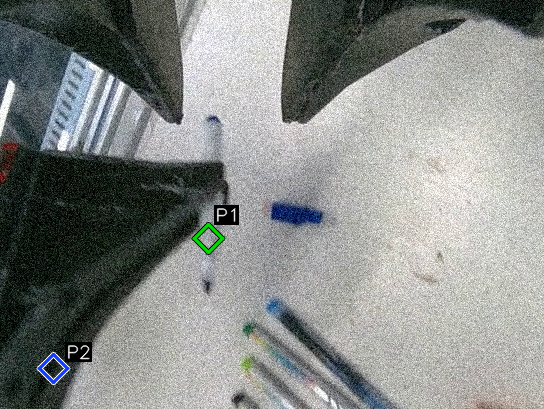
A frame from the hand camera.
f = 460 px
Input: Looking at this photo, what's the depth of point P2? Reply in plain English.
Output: 17.4 cm from the camera.
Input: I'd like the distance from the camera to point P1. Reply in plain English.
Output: Close to 18.8 cm.
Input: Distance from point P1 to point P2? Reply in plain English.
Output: They're about 7.6 cm apart.
